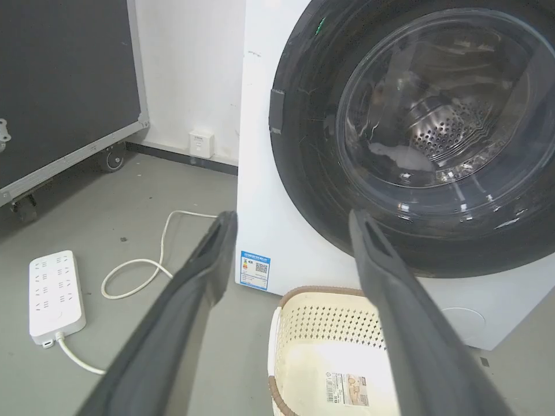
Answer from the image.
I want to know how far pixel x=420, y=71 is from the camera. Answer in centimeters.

37.8

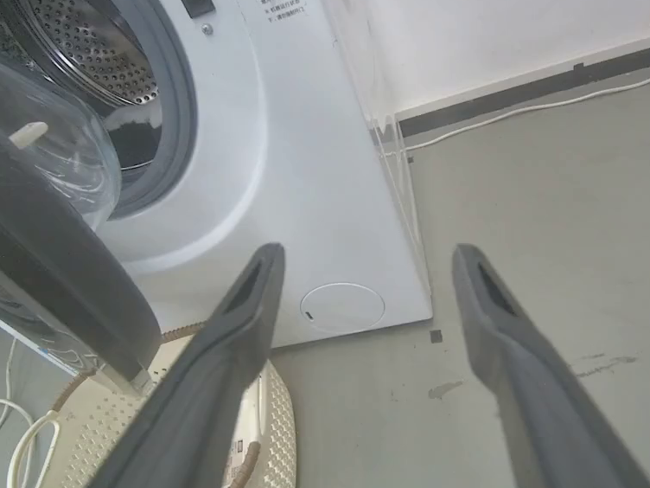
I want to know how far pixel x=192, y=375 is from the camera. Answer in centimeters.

7.4

